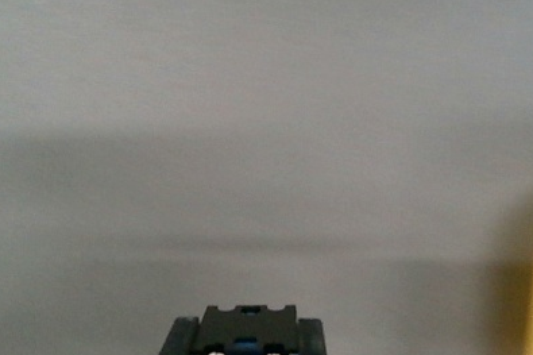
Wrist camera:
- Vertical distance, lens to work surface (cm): 24.0
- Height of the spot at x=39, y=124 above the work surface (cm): 0.0
